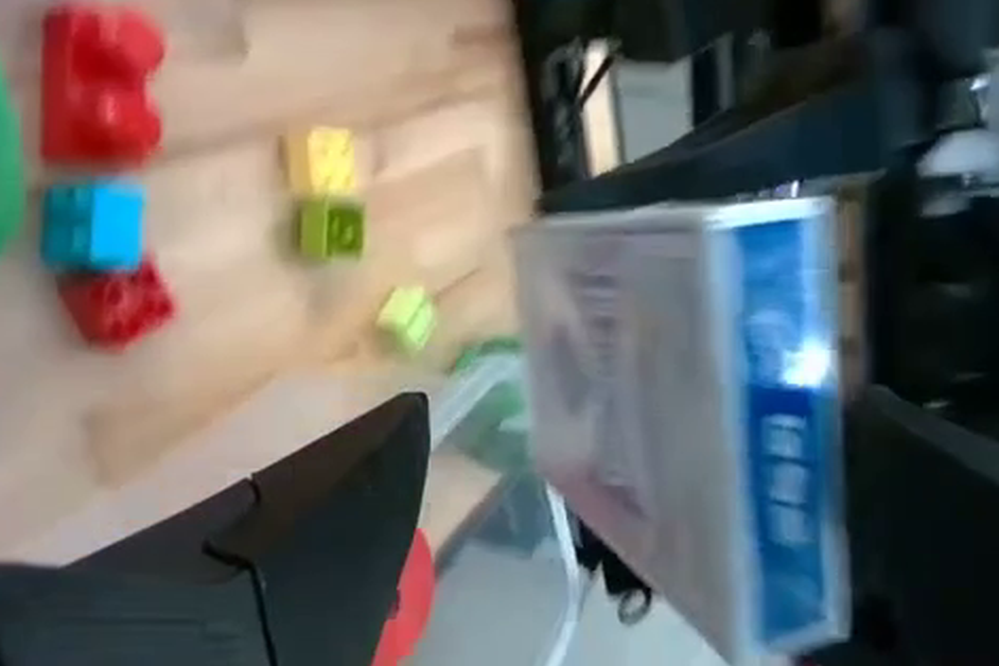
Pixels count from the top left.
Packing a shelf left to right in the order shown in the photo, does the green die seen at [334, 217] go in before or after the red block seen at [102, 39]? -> after
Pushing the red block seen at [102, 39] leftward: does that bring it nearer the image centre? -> no
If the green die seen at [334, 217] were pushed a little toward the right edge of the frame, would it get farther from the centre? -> no
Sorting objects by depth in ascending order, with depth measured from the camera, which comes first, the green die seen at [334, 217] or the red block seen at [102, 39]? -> the red block
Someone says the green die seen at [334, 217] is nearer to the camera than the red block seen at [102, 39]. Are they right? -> no
